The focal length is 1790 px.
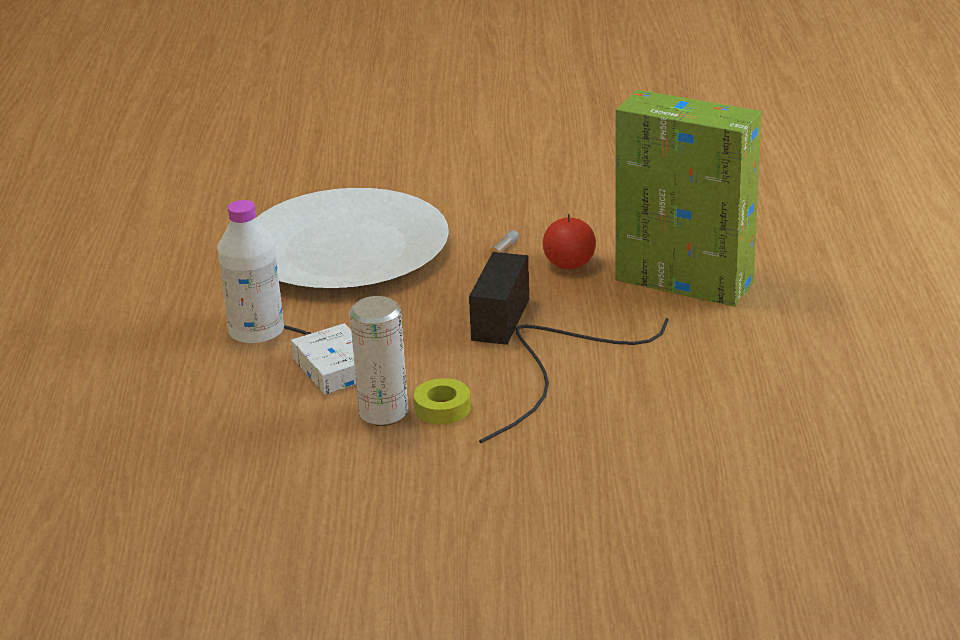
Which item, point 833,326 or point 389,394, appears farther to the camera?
point 833,326

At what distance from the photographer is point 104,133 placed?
2.558m

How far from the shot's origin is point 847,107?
253.4cm

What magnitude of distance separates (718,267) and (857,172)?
0.394 meters

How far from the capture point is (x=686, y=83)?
103.38 inches

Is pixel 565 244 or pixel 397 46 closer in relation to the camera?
pixel 565 244

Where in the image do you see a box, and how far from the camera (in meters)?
(327, 357), 1.974 meters

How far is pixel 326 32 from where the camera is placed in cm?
284.9

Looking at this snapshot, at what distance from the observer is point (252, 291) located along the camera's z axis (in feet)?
6.631

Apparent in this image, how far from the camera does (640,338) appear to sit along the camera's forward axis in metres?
2.031

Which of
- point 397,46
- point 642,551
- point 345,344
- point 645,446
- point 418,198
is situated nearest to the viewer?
point 642,551

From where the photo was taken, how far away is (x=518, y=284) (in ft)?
6.728

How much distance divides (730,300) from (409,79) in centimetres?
79.3

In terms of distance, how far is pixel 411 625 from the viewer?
162.8cm

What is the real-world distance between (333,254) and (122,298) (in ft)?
0.862

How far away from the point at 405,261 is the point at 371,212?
144 millimetres

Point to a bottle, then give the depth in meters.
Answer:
[249, 277], 2.011 meters

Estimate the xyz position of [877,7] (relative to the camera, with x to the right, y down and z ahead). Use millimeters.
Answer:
(632, -497, 2847)

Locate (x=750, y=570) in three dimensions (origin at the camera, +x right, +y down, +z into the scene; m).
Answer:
(0.253, 0.234, 1.675)
